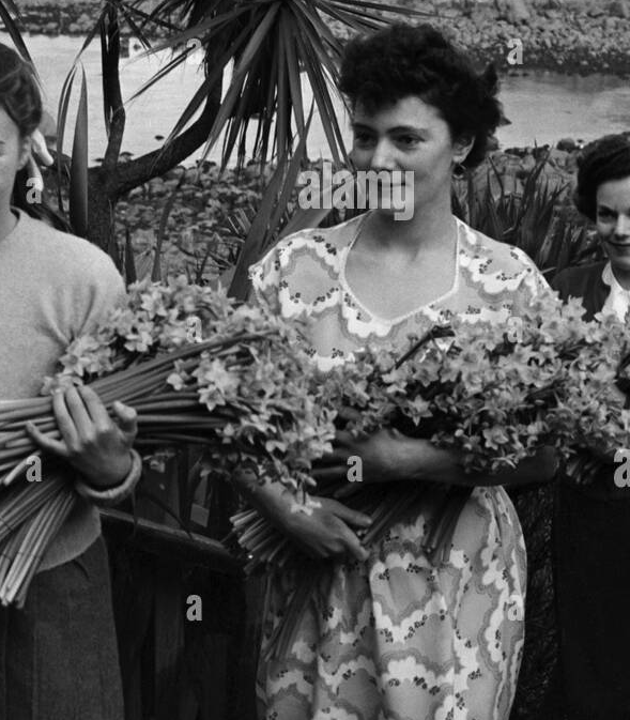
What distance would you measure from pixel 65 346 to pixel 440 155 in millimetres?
710

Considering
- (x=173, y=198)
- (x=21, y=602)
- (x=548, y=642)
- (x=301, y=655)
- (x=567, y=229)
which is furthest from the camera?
(x=173, y=198)

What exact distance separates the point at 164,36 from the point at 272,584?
13.2 feet

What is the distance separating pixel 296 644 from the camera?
2.42 meters

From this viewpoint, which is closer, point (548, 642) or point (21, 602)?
point (21, 602)

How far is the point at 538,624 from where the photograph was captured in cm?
392

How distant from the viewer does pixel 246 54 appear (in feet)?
18.7

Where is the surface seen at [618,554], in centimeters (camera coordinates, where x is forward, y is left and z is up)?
(322, -68, -43)

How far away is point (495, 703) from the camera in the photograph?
2397 mm

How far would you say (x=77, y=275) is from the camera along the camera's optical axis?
222 cm

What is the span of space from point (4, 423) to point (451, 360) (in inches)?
27.0

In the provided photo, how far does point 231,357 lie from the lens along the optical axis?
2.10m

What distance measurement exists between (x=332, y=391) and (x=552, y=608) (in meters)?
1.88

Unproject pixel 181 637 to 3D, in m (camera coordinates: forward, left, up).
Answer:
(3.02, 0.27, -0.57)

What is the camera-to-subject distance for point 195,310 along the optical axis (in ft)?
7.00

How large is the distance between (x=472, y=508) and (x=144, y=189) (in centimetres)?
451

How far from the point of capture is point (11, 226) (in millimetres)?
2230

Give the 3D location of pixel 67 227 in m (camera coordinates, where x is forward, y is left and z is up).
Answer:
(3.46, 0.60, 0.32)

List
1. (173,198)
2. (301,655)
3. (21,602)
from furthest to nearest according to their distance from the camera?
(173,198) > (301,655) > (21,602)

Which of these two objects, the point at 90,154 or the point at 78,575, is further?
the point at 90,154

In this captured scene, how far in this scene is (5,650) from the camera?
7.15ft

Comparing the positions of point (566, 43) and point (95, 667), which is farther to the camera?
point (566, 43)

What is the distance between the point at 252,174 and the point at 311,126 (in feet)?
1.32
